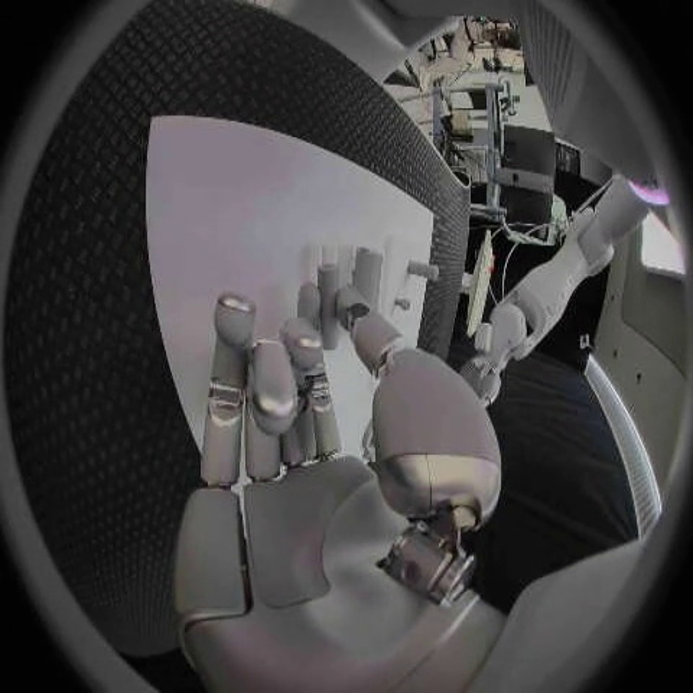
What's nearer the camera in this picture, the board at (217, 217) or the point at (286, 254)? board at (217, 217)
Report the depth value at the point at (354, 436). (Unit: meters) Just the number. 0.293
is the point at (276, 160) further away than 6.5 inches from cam no
